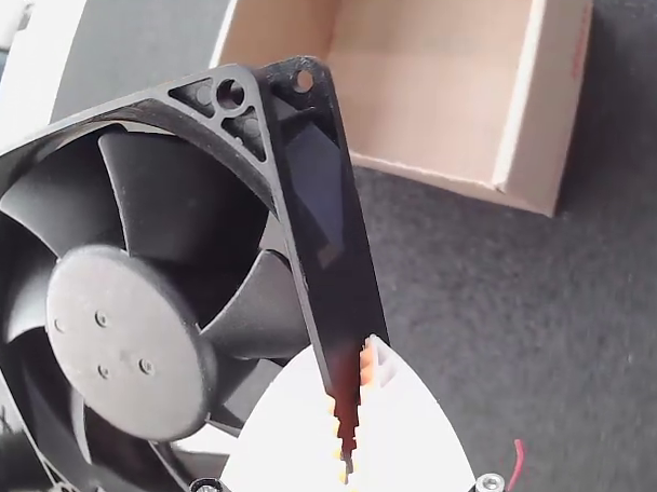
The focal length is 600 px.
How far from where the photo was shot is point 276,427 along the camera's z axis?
11.5 cm

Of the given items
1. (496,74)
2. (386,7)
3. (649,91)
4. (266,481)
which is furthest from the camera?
(386,7)

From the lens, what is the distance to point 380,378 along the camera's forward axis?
0.129m

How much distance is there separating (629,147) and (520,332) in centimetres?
11.3

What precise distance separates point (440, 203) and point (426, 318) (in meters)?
0.064

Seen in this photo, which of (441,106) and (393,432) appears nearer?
(393,432)

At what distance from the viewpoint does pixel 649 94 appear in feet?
0.838

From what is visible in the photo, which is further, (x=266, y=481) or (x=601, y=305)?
(x=601, y=305)

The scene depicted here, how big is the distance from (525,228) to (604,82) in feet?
0.299

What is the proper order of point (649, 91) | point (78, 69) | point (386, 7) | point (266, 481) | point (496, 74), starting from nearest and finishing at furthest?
point (266, 481) → point (649, 91) → point (496, 74) → point (386, 7) → point (78, 69)

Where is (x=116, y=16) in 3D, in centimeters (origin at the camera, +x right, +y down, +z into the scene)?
(-21.8, -23.5, 52.7)

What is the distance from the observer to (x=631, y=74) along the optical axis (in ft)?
0.858

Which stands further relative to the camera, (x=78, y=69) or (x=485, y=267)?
(x=78, y=69)

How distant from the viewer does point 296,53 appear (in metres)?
0.347

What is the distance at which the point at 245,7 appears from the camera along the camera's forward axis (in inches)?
12.00

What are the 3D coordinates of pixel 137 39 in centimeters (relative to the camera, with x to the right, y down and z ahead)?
(-17.8, -19.3, 49.6)

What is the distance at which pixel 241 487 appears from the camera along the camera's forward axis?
9.9 cm

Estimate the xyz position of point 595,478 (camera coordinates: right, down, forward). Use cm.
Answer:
(13.7, 12.0, 25.7)

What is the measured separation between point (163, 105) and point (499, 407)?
24.3cm

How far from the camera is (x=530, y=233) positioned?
0.291 m

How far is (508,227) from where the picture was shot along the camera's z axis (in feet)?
0.977

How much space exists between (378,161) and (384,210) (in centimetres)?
3.4

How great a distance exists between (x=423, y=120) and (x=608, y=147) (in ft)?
0.359
